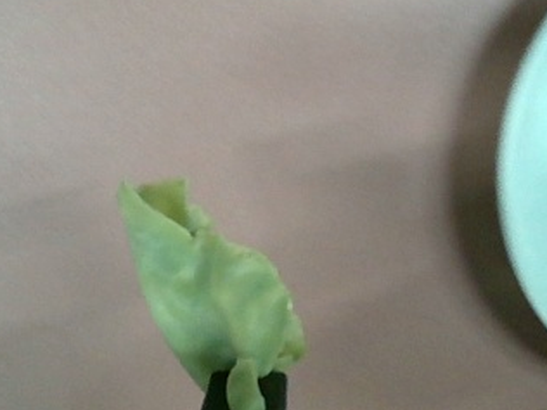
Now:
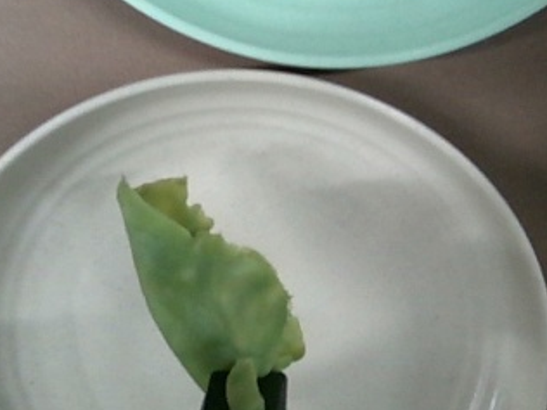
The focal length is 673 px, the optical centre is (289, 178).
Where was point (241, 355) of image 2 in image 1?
moved
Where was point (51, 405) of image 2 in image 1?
out of view
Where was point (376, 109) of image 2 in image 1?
out of view
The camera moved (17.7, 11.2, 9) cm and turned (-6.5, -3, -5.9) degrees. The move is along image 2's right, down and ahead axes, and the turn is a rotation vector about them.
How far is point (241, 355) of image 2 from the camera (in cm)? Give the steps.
Same point in image 1: it moved, so can't triangulate
Depth ≈ 13.9 cm
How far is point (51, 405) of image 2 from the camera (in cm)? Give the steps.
Same point in image 1: out of view, so can't triangulate
Depth ≈ 22.9 cm
